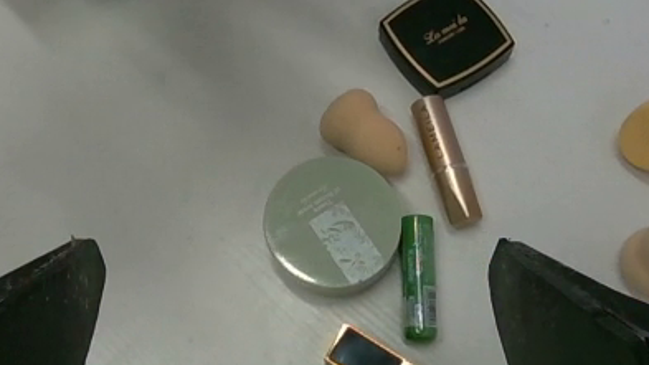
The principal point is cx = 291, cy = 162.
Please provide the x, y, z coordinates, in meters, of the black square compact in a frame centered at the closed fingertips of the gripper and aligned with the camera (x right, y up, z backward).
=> (0.097, 0.100, -0.256)
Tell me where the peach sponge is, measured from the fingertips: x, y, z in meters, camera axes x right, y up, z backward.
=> (0.041, 0.037, -0.221)
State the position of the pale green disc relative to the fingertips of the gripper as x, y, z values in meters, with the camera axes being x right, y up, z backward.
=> (0.023, -0.012, -0.205)
